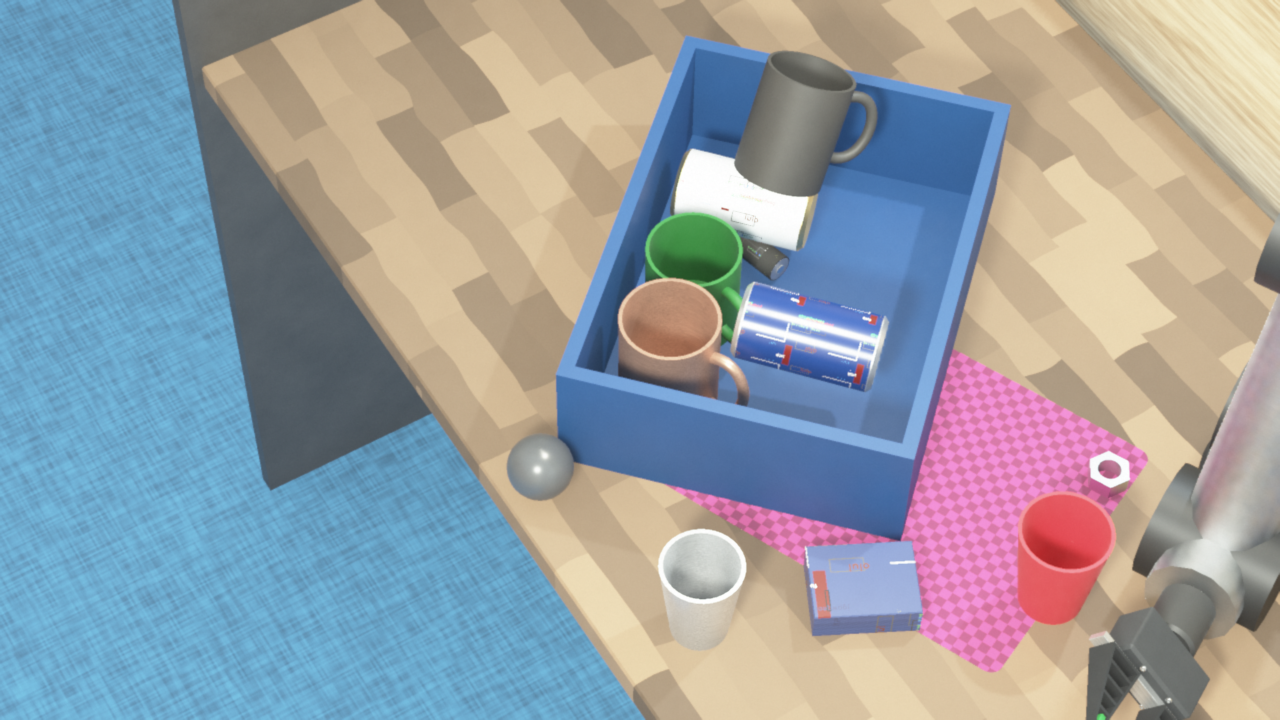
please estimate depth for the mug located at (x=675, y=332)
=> 225 cm
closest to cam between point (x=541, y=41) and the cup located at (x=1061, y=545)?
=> The cup located at (x=1061, y=545)
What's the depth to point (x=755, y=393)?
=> 226 cm
